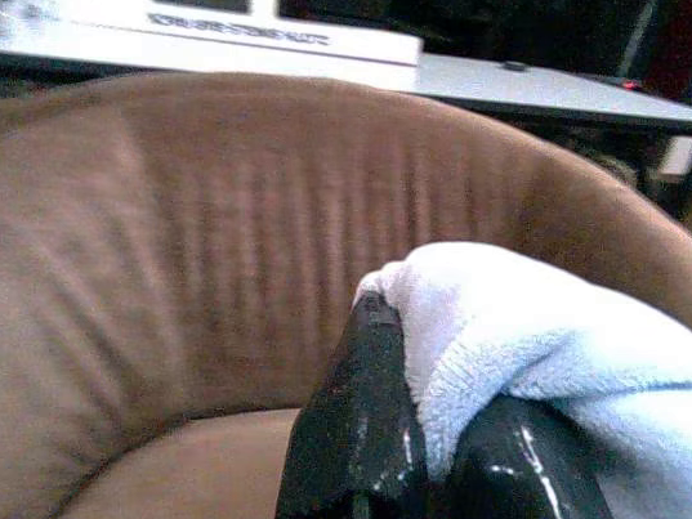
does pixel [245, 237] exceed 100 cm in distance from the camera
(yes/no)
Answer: No
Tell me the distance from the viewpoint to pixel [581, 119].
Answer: 87.3 cm
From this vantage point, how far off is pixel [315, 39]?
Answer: 108.0 cm
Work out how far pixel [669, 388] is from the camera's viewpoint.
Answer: 6.0 cm
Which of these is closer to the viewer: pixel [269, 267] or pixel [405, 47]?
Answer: Pixel [269, 267]
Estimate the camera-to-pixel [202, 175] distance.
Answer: 54.5 cm
